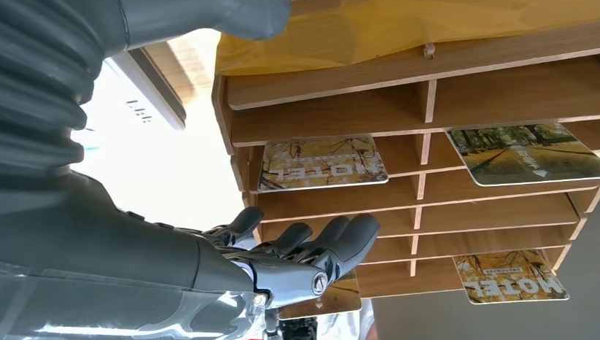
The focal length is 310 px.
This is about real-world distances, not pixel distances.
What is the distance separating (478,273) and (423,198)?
6.6cm

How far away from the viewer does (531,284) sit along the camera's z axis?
0.600 feet

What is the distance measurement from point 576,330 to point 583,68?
0.288m

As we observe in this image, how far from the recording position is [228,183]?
35.4 centimetres

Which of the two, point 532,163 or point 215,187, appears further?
point 215,187

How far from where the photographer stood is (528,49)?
5.14 inches

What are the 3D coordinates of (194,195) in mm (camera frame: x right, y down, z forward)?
(-125, 30, 369)

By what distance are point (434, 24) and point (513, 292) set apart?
0.156m

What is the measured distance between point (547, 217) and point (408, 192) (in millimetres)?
90

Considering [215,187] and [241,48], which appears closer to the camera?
[241,48]

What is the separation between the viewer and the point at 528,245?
202 millimetres

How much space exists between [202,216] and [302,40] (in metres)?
0.332

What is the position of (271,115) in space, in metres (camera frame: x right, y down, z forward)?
(-0.014, -0.027, 0.159)

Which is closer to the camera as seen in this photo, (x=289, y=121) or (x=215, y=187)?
(x=289, y=121)

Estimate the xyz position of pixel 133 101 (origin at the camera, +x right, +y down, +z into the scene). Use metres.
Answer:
(-0.101, -0.042, 0.190)

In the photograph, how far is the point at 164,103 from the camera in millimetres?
201

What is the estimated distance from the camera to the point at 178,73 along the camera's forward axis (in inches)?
8.30

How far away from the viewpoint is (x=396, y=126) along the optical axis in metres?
0.150

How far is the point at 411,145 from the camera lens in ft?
0.564

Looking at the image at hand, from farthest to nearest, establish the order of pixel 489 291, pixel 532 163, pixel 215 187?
pixel 215 187
pixel 489 291
pixel 532 163

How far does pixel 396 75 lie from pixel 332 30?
3.5 centimetres

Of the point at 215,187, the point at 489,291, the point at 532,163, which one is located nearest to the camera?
the point at 532,163

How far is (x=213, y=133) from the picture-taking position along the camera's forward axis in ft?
0.901
